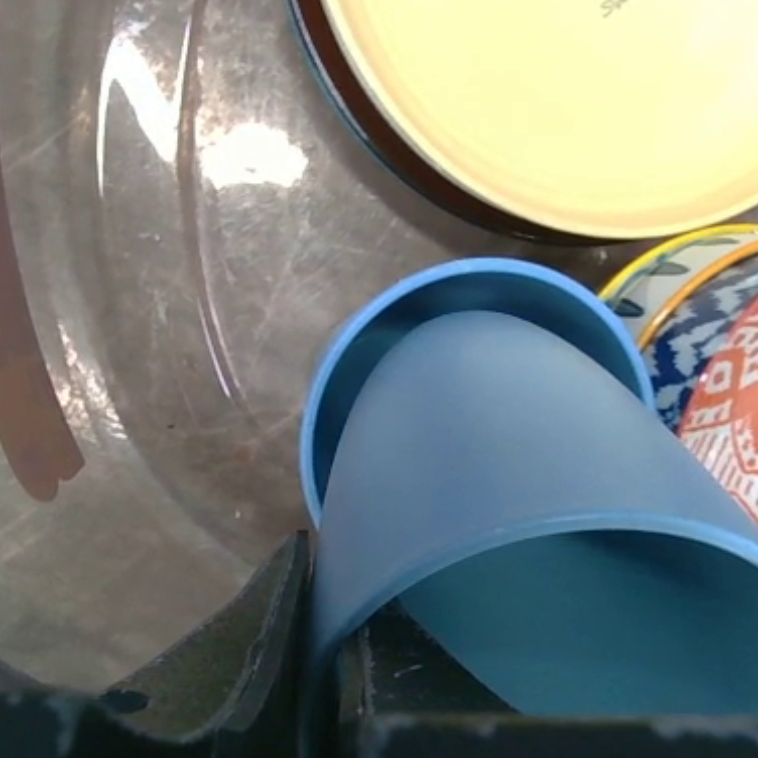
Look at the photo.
I'm aiming for the light-blue cup at pixel [513, 496]: left or right from here?
A) right
B) left
A
left/right distance from the fingertips to the bowl at pixel [623, 105]
A) left 9.0 centimeters
B) right 9.0 centimeters
B
From the wrist camera, does the blue cup at pixel [513, 287] show up left or right of the gripper?
A) left
B) right
B
10 centimeters forward along the gripper axis — would that still leave it short of the bowl at pixel [623, 105]?
A) Yes
B) No
A
How far ahead of the fingertips, along the gripper's axis, is the blue cup at pixel [513, 287]?
A) 3.9 centimeters
B) 7.3 centimeters
B
